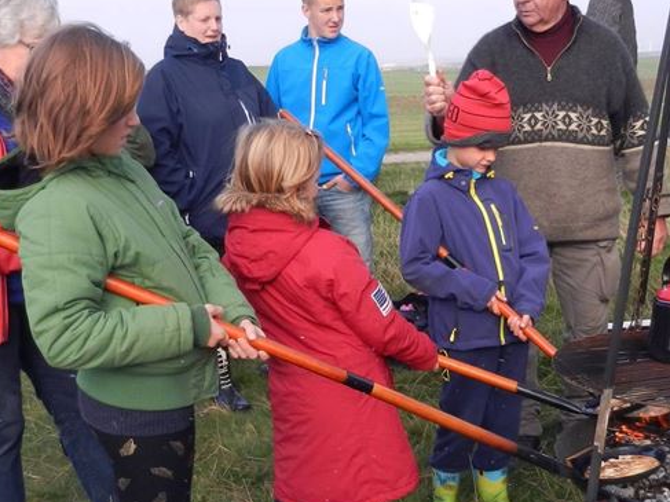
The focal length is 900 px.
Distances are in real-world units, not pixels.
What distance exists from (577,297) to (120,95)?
2.58m

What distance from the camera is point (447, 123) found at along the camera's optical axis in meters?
3.38

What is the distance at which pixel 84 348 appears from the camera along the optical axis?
2162mm

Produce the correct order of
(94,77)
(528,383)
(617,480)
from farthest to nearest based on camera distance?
1. (528,383)
2. (617,480)
3. (94,77)

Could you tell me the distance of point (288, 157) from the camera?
2664 mm

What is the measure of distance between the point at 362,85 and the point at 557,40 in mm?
1486

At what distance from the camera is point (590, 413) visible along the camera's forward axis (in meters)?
2.73

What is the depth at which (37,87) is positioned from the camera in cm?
221

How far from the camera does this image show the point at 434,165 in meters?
3.56

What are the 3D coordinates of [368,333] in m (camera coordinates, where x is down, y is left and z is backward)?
(0.25, -0.10, -2.75)

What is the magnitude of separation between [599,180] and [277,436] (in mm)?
1946

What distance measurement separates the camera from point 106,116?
2.23 metres

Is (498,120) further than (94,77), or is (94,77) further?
(498,120)

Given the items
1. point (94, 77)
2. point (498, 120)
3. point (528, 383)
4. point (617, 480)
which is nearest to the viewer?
point (94, 77)

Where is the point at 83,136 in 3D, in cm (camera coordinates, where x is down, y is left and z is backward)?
(-27, 60, -221)

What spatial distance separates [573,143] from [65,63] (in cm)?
240

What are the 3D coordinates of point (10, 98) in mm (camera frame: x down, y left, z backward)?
(-498, 1056, -3021)

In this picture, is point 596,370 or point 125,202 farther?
point 596,370

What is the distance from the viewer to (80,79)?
7.20 feet

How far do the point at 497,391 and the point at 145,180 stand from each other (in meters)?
1.67

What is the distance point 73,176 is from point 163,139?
212 centimetres

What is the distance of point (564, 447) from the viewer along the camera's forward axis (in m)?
2.94

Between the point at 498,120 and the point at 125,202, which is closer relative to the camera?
the point at 125,202
